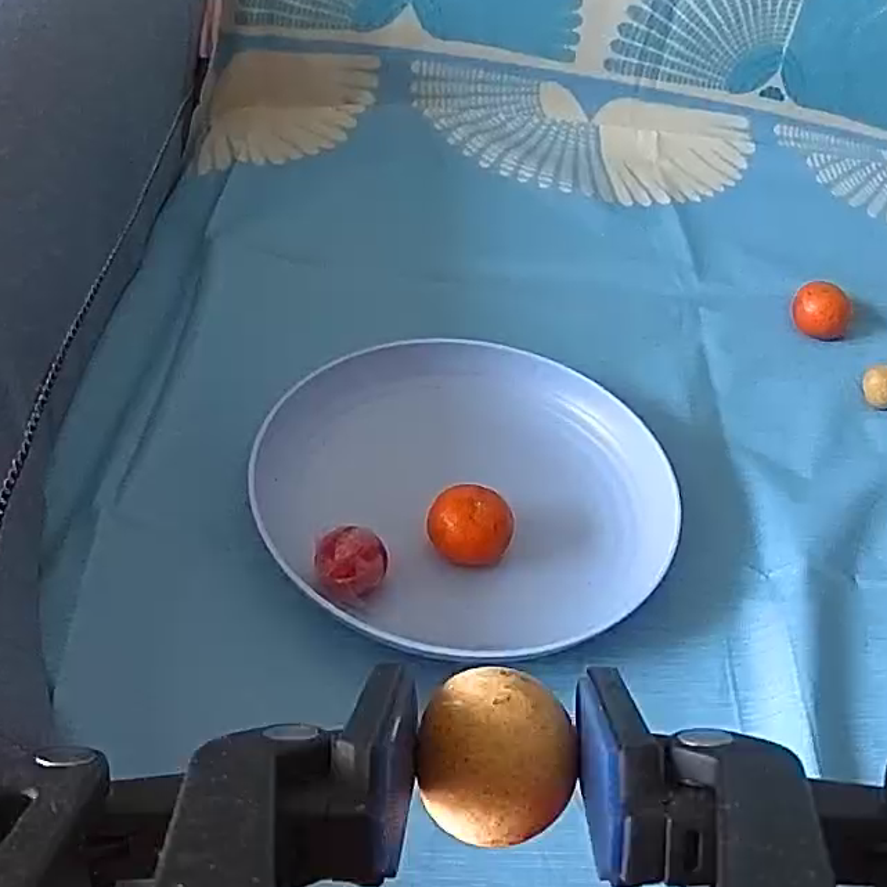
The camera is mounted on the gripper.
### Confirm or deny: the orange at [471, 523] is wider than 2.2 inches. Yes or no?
no

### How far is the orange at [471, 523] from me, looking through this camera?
The orange at [471, 523] sits about 45.0 centimeters away.

